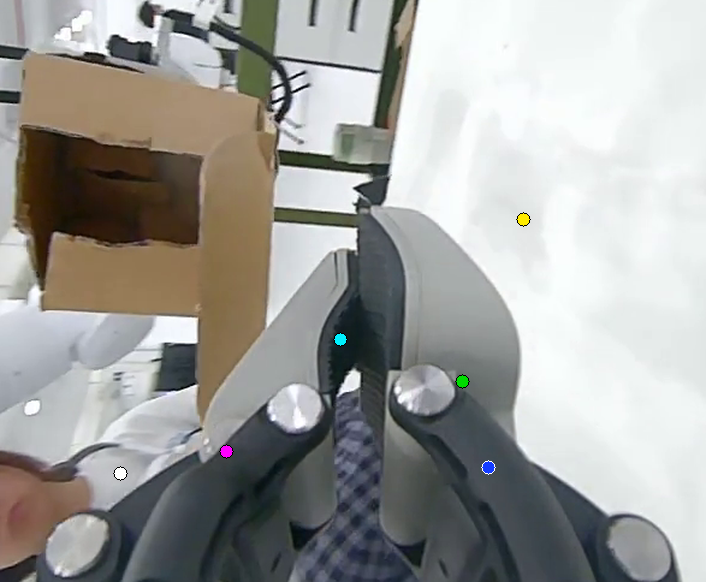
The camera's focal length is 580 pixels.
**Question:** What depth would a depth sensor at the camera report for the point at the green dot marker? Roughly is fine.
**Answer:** approx. 95 mm

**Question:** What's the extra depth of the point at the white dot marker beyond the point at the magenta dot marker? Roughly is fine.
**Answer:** approx. 778 mm

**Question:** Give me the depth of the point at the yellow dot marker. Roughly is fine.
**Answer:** approx. 385 mm

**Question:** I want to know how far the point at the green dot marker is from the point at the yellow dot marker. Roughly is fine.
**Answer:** approx. 311 mm

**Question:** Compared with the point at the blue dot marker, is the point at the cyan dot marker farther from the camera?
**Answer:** yes

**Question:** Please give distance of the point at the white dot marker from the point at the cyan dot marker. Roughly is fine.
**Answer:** approx. 862 mm

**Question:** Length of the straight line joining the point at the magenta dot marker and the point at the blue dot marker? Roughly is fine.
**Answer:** approx. 36 mm

